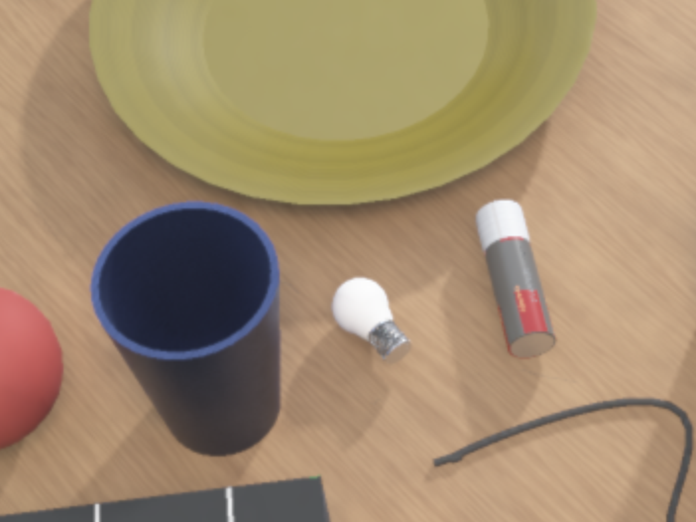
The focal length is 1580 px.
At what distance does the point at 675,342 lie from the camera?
0.674m

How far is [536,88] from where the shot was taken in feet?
2.416

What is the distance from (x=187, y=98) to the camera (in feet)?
2.495

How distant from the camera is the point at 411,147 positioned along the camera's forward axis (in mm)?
734

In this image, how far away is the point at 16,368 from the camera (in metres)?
0.631

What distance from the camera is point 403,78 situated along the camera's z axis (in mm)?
764
